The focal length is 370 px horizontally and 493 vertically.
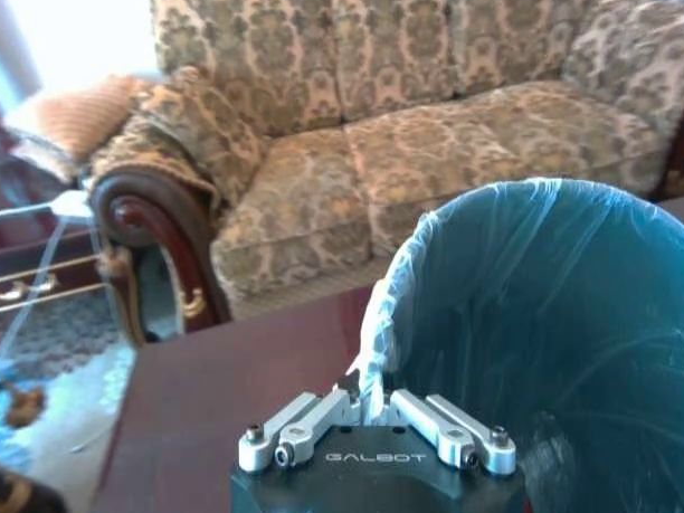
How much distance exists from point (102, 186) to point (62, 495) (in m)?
0.71

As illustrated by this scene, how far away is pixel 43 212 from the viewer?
1.34 m

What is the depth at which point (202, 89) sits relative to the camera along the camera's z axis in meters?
1.36

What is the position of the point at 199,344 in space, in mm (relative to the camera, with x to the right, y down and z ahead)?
(-328, 153, 838)

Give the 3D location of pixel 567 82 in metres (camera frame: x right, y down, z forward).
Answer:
(1.043, -0.605, 1.675)

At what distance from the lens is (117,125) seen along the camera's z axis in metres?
1.45

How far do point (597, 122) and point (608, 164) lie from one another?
0.17 meters

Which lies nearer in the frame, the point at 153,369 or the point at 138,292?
the point at 153,369

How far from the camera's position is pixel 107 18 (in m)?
1.68

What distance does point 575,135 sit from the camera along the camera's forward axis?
1.31 m

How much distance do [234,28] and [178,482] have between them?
4.387ft

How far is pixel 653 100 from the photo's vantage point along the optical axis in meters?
1.32

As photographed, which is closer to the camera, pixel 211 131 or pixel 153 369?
pixel 153 369

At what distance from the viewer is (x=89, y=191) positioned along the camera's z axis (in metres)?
1.13

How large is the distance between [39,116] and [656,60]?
91.84 inches

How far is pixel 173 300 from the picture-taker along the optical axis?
1.38 meters

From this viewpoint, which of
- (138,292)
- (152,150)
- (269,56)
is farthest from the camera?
(269,56)
